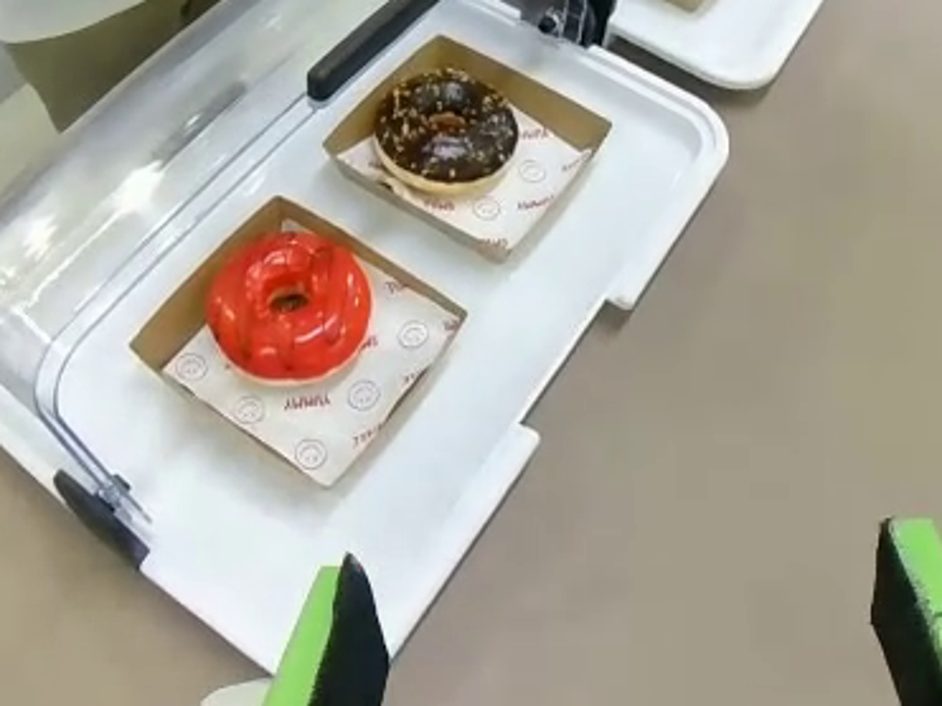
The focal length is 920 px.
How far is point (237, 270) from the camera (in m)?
0.496
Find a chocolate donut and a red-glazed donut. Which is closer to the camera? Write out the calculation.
Chocolate donut: pixel (448, 133), depth ≈ 57.5 cm
Red-glazed donut: pixel (288, 303), depth ≈ 49.9 cm
Depths: 49.9 < 57.5
Closer to the camera: red-glazed donut
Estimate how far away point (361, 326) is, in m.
0.497
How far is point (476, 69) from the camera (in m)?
0.619
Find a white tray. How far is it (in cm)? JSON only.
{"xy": [237, 534], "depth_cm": 45.2}
